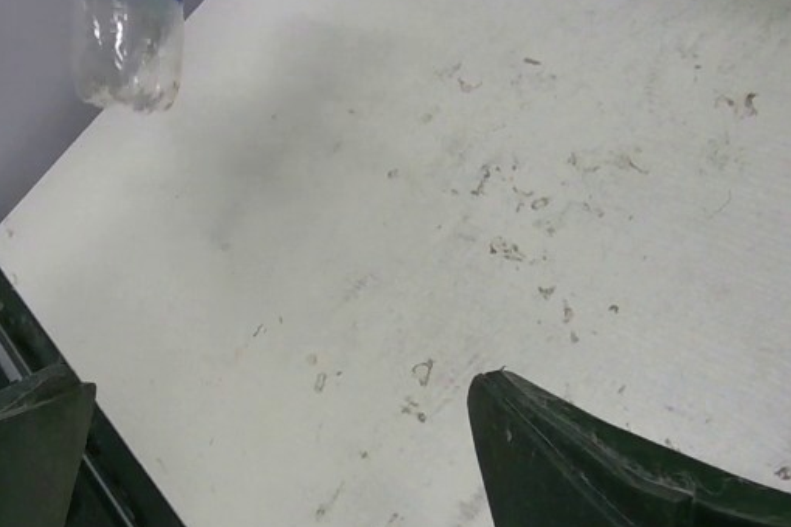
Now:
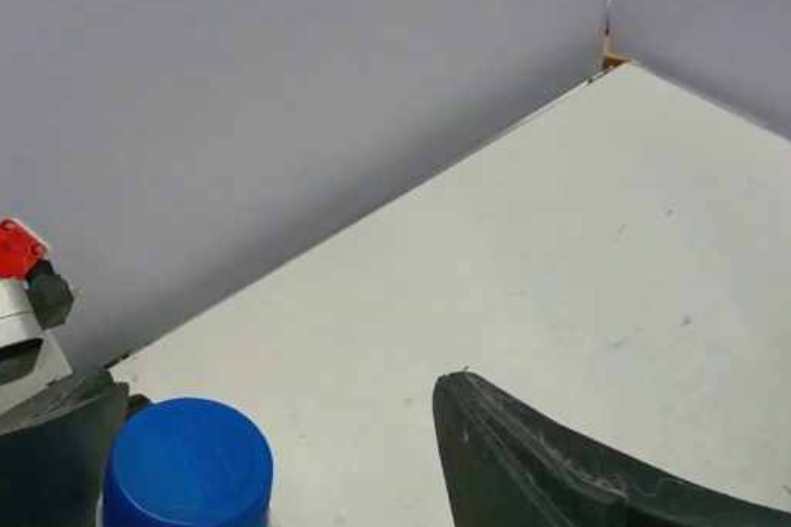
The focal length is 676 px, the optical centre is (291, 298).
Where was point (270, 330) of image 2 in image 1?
[132, 131]
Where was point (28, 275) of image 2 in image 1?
moved
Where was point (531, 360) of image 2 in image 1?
[389, 23]
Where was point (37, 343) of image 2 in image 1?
moved
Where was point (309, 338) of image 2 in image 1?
[170, 118]
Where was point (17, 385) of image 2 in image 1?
moved
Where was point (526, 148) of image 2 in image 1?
out of view
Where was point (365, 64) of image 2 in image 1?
out of view
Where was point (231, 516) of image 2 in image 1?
moved
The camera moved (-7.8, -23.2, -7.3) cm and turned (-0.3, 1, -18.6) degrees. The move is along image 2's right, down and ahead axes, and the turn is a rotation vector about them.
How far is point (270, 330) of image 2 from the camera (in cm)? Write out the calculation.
In image 1: (132, 131)
Lens distortion: small
With the camera's turn undone = (132, 131) rotated by (0.3, -1, 18.6) degrees = (182, 83)
Disparity in y = 83 - 330 = -247 px
Pixels from centre = 83 - 298 = -215 px
Depth = (focal length * move down - pixels from centre * move ahead) / disparity = (676 * (-23.2) - (-215) * (-7.3)) / (-247) = (-15683.2 - 1569.5) / (-247) = -17252.7 / (-247) = 69.8 cm
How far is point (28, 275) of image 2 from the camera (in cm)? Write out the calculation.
In image 1: it moved, so can't triangulate
Depth by eye: about 22.9 cm
